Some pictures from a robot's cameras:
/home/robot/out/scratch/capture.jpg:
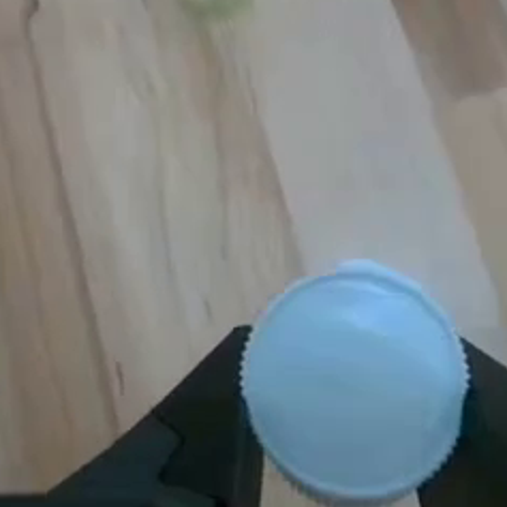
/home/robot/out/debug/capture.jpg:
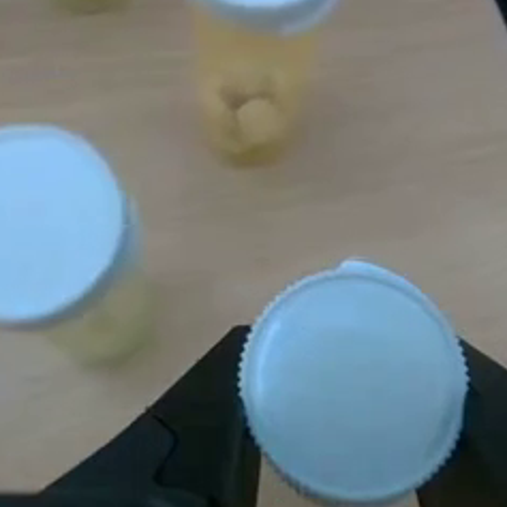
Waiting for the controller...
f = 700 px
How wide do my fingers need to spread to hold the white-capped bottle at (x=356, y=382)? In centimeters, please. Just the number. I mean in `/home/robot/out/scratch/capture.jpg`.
2.7

